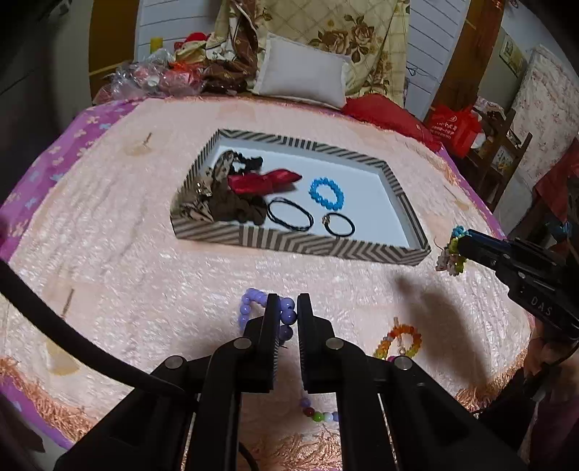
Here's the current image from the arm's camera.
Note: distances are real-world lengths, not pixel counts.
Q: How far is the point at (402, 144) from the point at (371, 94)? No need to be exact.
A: 42 centimeters.
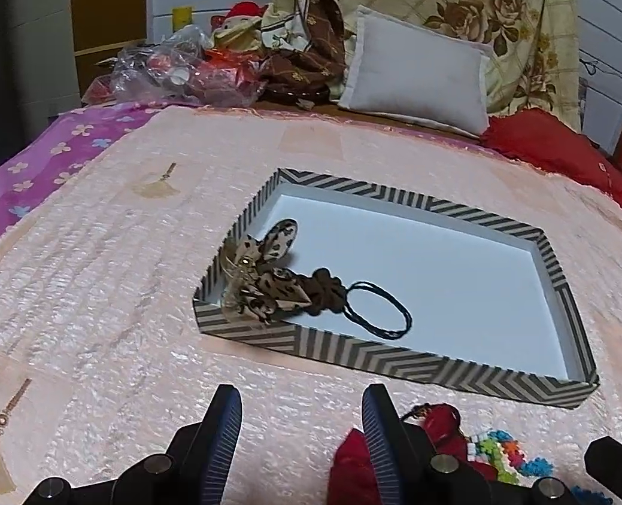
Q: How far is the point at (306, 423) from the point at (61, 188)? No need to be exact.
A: 46 centimeters.
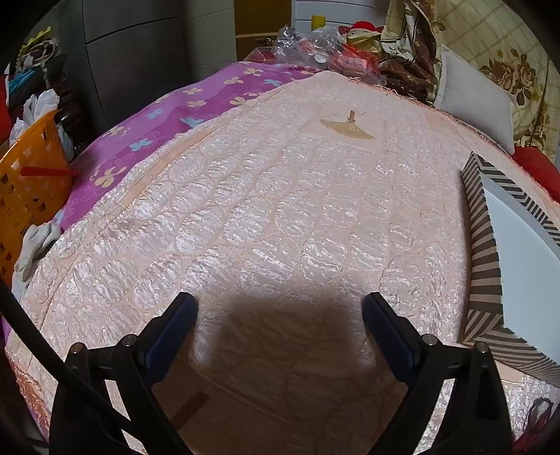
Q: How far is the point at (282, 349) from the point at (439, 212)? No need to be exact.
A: 17 centimeters.
